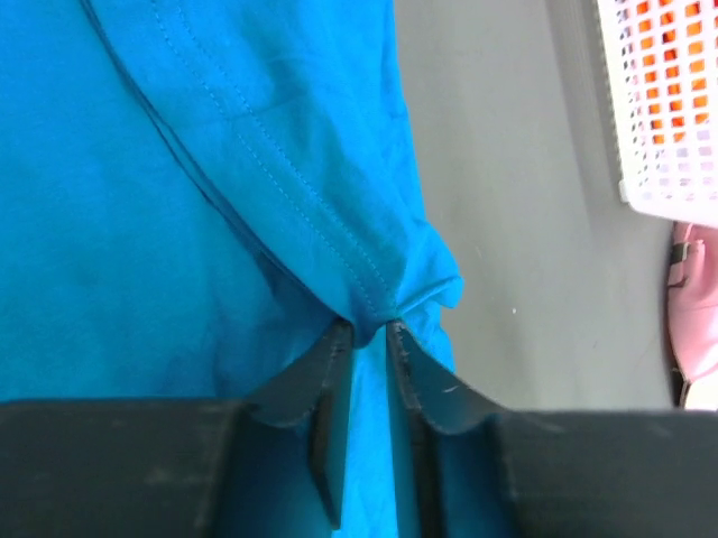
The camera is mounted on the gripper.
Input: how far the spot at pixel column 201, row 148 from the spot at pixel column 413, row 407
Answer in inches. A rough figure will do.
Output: About 3 inches apart.
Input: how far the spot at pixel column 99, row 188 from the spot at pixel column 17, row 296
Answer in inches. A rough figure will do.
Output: About 1 inch apart.
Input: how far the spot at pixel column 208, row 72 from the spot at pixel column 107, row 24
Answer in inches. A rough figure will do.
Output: About 1 inch apart.
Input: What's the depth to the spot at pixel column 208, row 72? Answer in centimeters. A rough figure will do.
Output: It's 12 centimeters away.
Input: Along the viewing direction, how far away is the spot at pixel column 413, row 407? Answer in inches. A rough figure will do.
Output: 3 inches, roughly.
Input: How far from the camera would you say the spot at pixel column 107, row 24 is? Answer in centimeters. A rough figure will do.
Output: Roughly 10 centimeters from the viewpoint.
